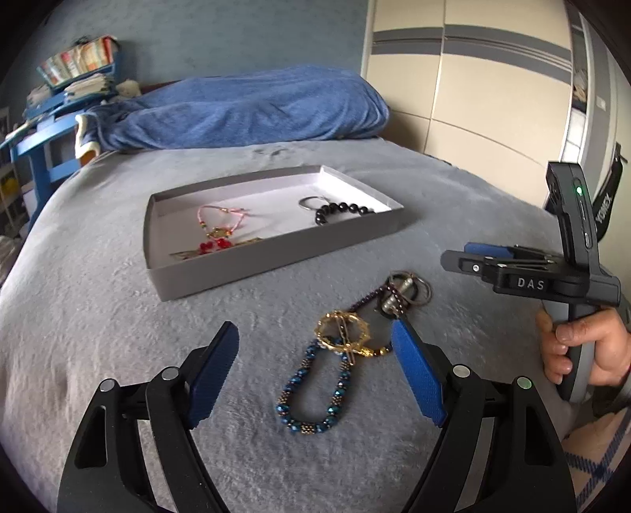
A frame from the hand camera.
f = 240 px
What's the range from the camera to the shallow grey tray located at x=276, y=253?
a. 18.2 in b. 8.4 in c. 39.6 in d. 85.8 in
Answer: b
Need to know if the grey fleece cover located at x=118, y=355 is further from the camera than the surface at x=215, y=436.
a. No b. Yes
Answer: b
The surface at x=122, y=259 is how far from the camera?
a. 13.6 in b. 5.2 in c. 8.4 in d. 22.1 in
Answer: c
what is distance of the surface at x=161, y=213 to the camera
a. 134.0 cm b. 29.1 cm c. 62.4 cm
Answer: b
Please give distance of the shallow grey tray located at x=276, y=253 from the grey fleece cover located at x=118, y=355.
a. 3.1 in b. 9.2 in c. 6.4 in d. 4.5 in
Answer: c
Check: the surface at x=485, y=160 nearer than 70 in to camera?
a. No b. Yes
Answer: b
